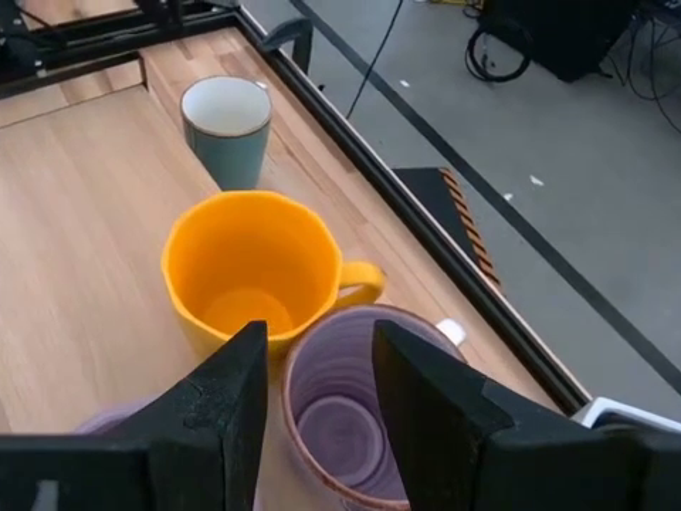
<question>After an up-down flip of the picture, where would the green mug near (226, 104) sit relative to the handle near (365, 293): left or right?</question>
<answer>left</answer>
<question>After spinning the image half a turn, is the green mug near (226, 104) on the right-hand side?</question>
<answer>yes</answer>
<question>If the photo is cropped starting at the upper edge, would the green mug near (226, 104) be removed before the handle near (365, 293)?</question>
<answer>yes</answer>
<question>If the handle near (365, 293) and the green mug near (226, 104) swapped places, would the handle near (365, 293) end up closer to the camera than it is now?</question>
<answer>no</answer>
